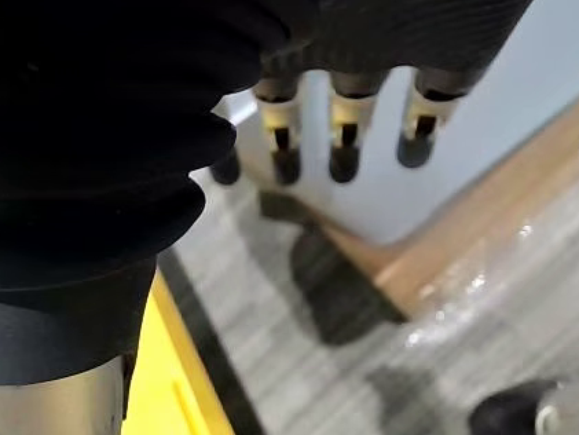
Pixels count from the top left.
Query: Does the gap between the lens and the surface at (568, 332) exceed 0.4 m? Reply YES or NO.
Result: YES
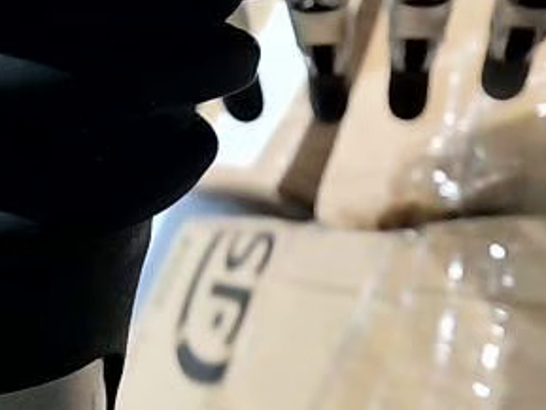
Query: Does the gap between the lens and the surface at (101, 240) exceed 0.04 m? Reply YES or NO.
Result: YES
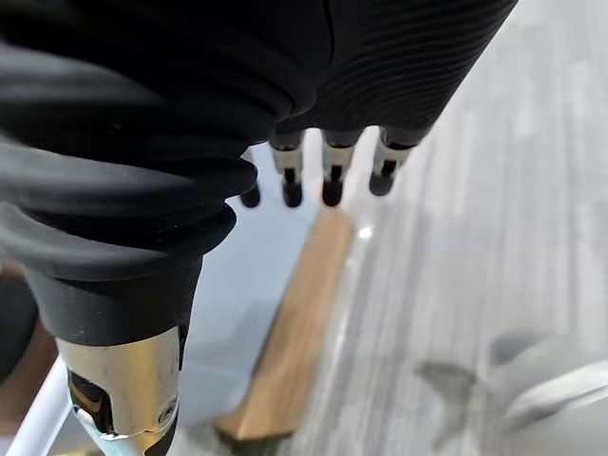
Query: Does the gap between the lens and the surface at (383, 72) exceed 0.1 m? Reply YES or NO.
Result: NO
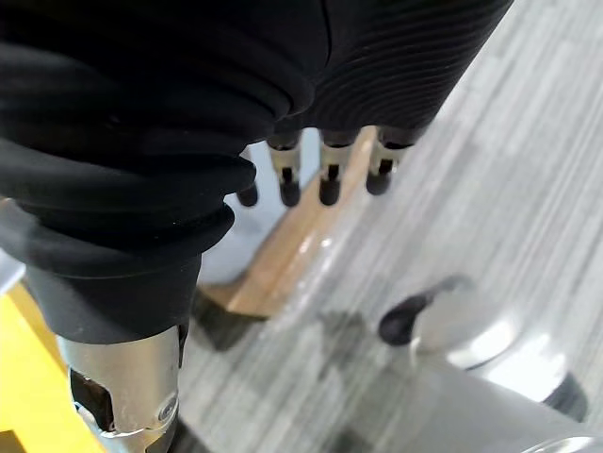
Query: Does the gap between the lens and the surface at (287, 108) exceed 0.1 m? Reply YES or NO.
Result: NO
